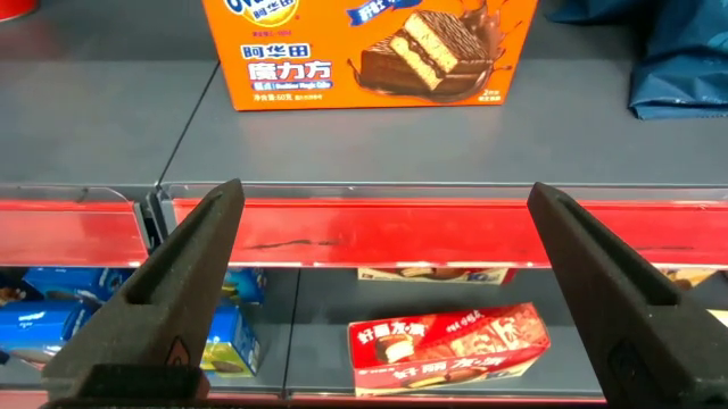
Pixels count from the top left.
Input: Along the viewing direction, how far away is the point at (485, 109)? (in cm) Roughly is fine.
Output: Its depth is about 24 cm.
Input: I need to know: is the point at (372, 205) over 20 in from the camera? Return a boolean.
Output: False
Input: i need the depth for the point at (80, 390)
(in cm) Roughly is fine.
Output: About 6 cm.
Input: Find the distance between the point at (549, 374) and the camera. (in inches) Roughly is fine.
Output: Looks like 20 in.
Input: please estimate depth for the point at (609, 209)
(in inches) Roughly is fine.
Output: Estimated at 8 in.
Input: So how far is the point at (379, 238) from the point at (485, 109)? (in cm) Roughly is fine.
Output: Looks like 11 cm.
